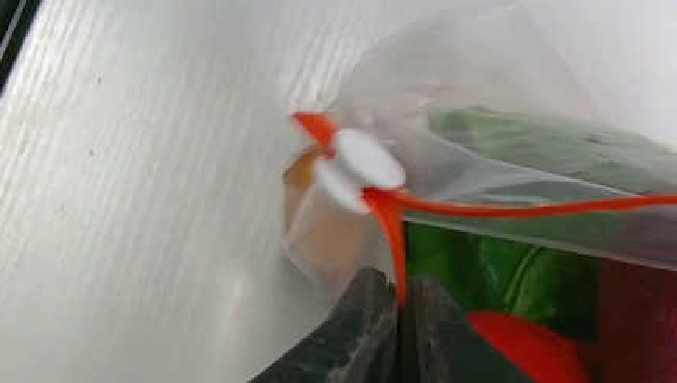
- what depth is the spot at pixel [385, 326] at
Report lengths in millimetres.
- approximately 114 mm
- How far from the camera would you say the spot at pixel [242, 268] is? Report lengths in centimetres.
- approximately 28.8 cm
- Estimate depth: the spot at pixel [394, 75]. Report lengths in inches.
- approximately 12.4 in
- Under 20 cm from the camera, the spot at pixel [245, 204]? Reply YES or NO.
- NO
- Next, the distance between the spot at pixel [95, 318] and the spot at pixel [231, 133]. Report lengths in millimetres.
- approximately 92 mm
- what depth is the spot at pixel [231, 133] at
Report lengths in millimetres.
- approximately 294 mm
